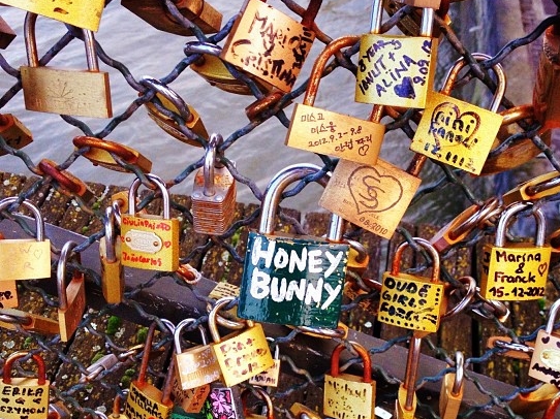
How long would a straight line from the gold padlock at (64, 82) to the padlock at (292, 265) be in mm? Digits only.
Answer:
155
What's the range from the camera to point (409, 45) in mm? Digits only.
Answer:
515
Report the depth value at the padlock at (292, 265). I need it in mm. Digits only.
Answer:
566
If I'm looking through this camera, how far away is the gold padlock at (64, 82) in mm? Digits only.
Answer:
552
Compute the norm of the vector from point (426, 125) to point (336, 143). I need it in mm. Digits only.
Answer:
50
Could you figure out which of point (336, 143) and point (462, 226) is farther away?
Answer:
point (462, 226)
At what distance from the camera does point (426, 125) appear in mm? Digits only.
Answer:
550
How far do you reckon point (409, 45) is from point (462, 226) in mm? Digits only.
Answer:
144
